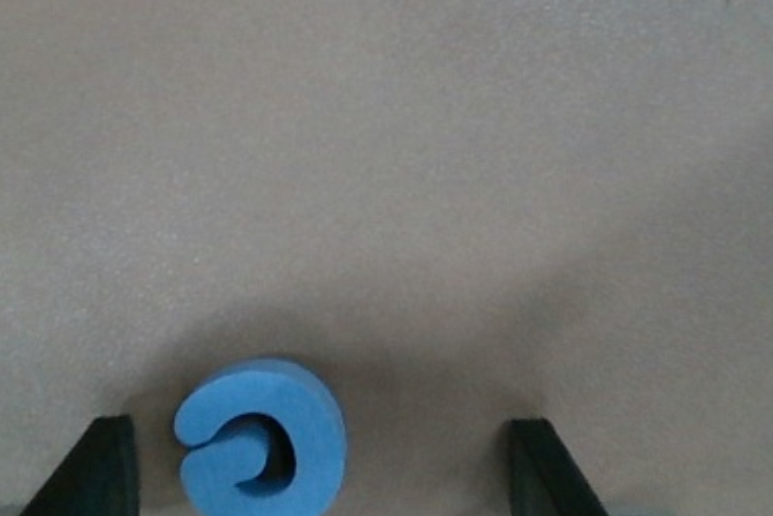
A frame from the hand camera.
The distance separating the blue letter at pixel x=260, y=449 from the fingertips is 2.3 centimetres.
